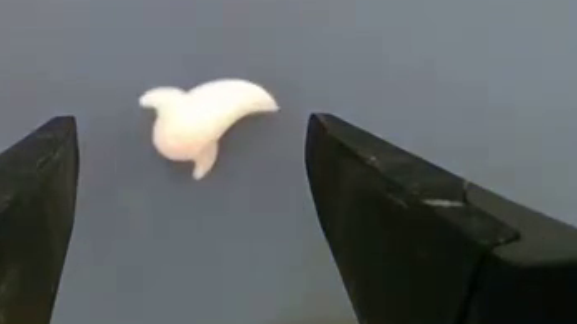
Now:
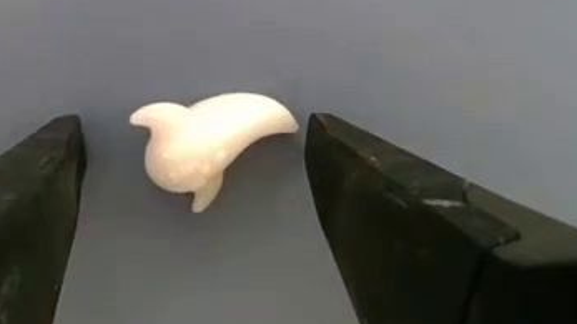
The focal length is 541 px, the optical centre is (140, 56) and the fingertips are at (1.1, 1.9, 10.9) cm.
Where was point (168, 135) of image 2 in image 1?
[170, 114]
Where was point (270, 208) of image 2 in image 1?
[257, 174]
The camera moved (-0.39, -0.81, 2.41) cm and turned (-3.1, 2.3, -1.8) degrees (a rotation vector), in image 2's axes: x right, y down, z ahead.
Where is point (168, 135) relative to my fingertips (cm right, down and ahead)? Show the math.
Match in image 1: (170, 114)
Lens distortion: small
Corrected for the turn = (170, 114) rotated by (3.1, -2.3, 1.8) degrees = (147, 85)
Disparity in y = 85 − 135 = -50 px
Pixels from centre = 85 − 56 = 29 px
Depth = (focal length × move down − pixels from centre × move ahead) / disparity = (541 × (-0.81) − 29 × 2.41) / (-50) = (-438.21 − 69.89) / (-50) = -508.1 / (-50) = 10.2 cm
Right of the camera = (x − centre x) × depth / focal length = (168 − 140) × 10.2 / 541 = 0.5 cm
Down from the camera = (y − centre y) × depth / focal length = (135 − 56) × 10.2 / 541 = 1.5 cm
Offset = (right, down, depth) − fingertips = (0.5, 1.5, 10.2) − (1.1, 1.9, 10.9) = (-0.6, -0.4, -0.7) cm
If I closed now, would that point be between the fingertips? yes
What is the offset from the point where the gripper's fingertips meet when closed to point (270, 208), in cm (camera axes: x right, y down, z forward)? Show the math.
Match in image 1: (257, 174)
Lens distortion: small
Corrected for the turn = (257, 174) rotated by (3.1, -2.3, 1.8) degrees = (230, 146)
Disparity in y = 146 − 208 = -62 px
Pixels from centre = 146 − 56 = 90 px
Depth = (focal length × move down − pixels from centre × move ahead) / disparity = (541 × (-0.81) − 90 × 2.41) / (-62) = (-438.21 − 216.9) / (-62) = -655.11 / (-62) = 10.6 cm
Right of the camera = (x − centre x) × depth / focal length = (270 − 140) × 10.6 / 541 = 2.5 cm
Down from the camera = (y − centre y) × depth / focal length = (208 − 56) × 10.6 / 541 = 3.0 cm
Offset = (right, down, depth) − fingertips = (2.5, 3.0, 10.6) − (1.1, 1.9, 10.9) = (1.4, 1.1, -0.3) cm
If I closed now, would that point be between the fingertips? yes
